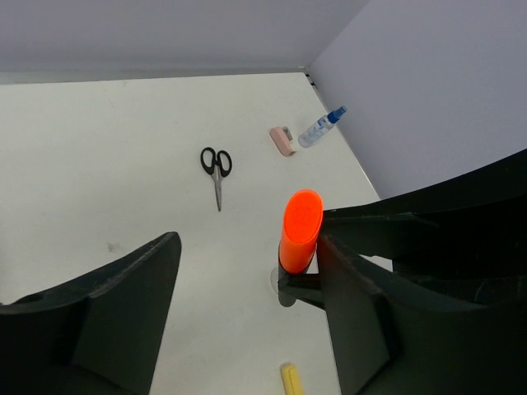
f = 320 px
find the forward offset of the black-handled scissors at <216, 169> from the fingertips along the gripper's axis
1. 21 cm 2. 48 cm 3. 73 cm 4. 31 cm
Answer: 4
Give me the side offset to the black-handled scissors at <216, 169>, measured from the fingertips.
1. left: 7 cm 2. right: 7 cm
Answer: 1
